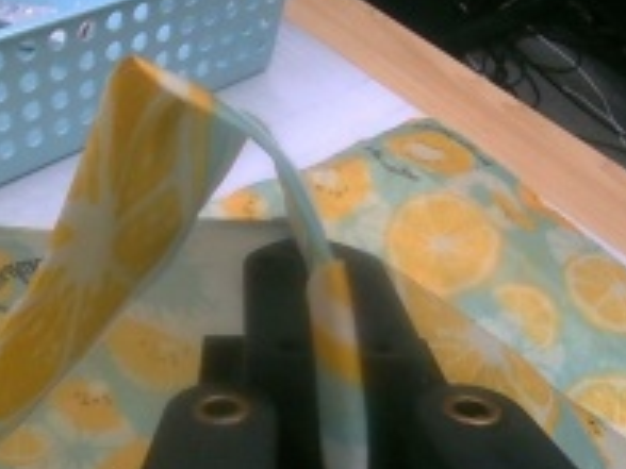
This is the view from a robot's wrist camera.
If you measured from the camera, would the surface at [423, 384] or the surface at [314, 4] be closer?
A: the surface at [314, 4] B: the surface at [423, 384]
B
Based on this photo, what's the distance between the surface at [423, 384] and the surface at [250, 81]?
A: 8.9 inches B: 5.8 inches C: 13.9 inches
C
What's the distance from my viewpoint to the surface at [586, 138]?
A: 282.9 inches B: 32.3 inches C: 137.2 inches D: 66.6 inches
D
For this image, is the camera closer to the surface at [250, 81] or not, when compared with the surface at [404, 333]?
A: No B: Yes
A
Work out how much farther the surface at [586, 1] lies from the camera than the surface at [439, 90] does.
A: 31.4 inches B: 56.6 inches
B
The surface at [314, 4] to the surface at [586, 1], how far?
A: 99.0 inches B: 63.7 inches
B
